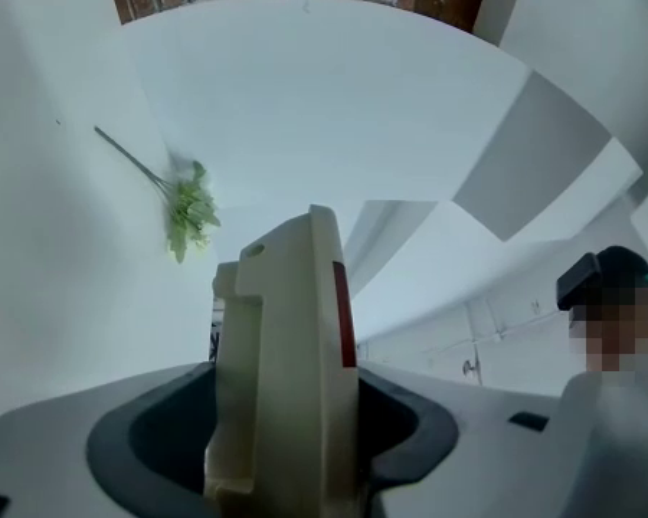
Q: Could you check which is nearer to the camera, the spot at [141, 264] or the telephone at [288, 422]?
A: the telephone at [288, 422]
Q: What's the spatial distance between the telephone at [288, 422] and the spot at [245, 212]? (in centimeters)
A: ~77cm
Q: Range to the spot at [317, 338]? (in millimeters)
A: ~88mm
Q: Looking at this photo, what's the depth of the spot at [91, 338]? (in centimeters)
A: ~14cm
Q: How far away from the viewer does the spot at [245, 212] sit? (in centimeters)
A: ~75cm
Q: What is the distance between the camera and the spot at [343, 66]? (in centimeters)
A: ~27cm
